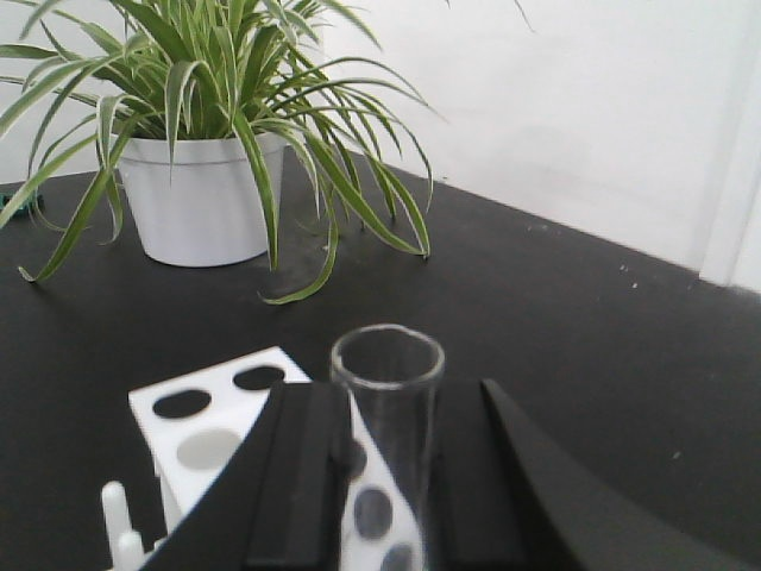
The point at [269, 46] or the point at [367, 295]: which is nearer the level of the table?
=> It's the point at [367, 295].
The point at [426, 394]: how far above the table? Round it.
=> Its height is 20cm.
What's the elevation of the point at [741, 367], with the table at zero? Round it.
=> Its height is 0cm.
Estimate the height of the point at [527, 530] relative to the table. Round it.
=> It's 19cm up.
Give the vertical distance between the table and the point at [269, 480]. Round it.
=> Its height is 19cm.
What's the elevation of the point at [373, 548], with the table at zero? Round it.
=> It's 17cm up.
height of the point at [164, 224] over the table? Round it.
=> Its height is 5cm.
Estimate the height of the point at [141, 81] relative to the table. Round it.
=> It's 18cm up.
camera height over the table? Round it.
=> It's 25cm up.
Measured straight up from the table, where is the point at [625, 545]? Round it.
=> It's 20cm up.
